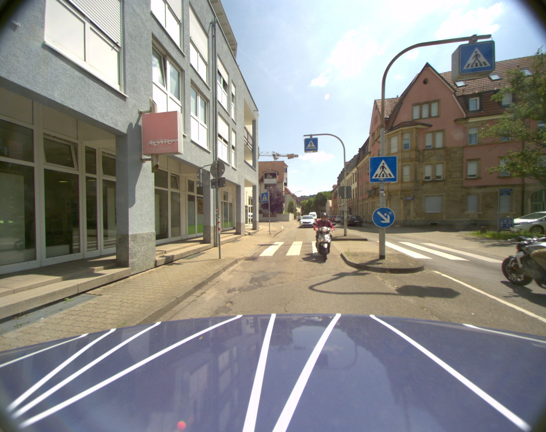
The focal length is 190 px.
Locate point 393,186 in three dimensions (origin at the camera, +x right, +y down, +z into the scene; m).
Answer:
(13.30, -3.47, 21.39)

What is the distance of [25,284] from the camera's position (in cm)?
357

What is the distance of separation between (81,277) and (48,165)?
9372 mm

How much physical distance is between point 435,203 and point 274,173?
1314 inches

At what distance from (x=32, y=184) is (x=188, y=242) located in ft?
17.6

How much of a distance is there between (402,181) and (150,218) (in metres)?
23.5

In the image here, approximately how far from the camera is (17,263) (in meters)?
3.99

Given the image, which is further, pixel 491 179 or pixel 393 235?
pixel 491 179

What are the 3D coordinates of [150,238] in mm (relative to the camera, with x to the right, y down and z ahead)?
(-3337, 538, 5181)

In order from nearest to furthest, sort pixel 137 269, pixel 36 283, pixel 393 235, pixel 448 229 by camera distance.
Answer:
1. pixel 36 283
2. pixel 137 269
3. pixel 393 235
4. pixel 448 229

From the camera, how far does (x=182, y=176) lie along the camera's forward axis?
875 cm

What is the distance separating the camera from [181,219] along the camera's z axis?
29.3 ft

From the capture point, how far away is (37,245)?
4991 mm

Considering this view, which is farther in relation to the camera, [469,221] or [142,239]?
[469,221]

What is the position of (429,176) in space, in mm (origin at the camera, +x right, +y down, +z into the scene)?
(16496, -4471, 20392)

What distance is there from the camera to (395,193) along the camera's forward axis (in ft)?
71.2

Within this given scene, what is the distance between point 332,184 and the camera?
255ft

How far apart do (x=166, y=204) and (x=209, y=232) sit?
2643 mm

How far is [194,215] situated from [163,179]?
7.20ft

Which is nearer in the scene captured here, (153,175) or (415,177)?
(153,175)

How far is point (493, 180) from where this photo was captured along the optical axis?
1870cm

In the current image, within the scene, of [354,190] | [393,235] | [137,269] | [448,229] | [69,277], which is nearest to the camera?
[69,277]

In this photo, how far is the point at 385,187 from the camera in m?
22.1
